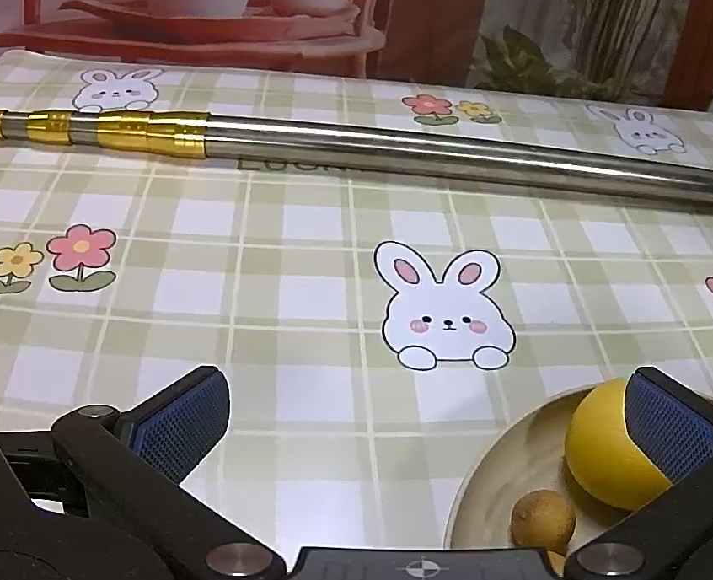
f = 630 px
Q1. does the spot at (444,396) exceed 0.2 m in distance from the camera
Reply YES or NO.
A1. YES

